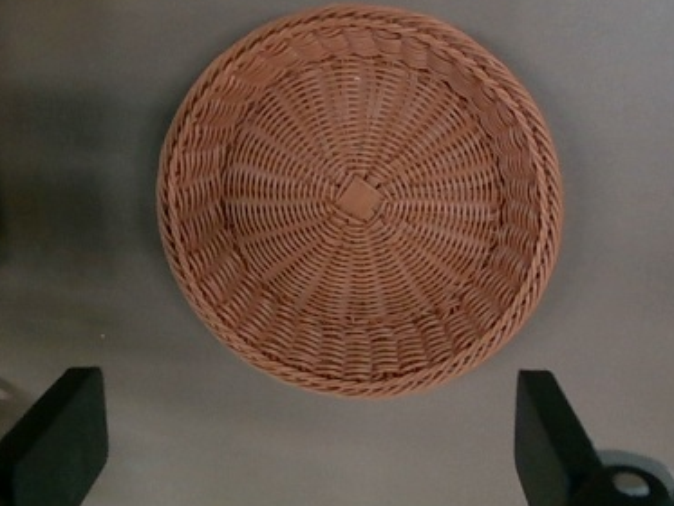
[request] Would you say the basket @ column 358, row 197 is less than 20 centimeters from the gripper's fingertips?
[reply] no
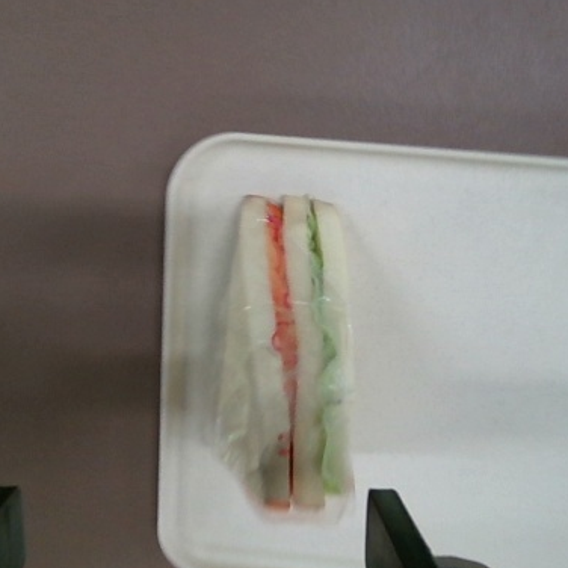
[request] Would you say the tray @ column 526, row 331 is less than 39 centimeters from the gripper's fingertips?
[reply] yes
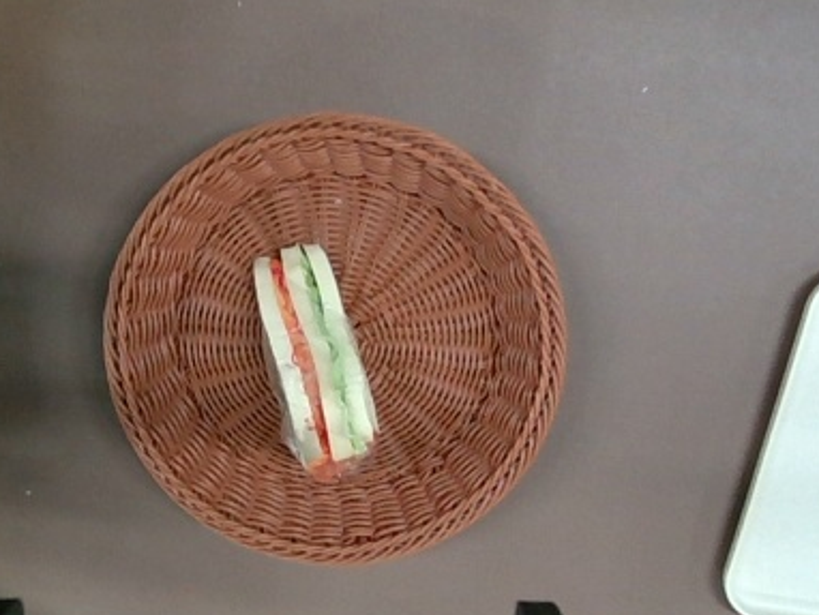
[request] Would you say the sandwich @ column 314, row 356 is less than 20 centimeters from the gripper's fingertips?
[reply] no
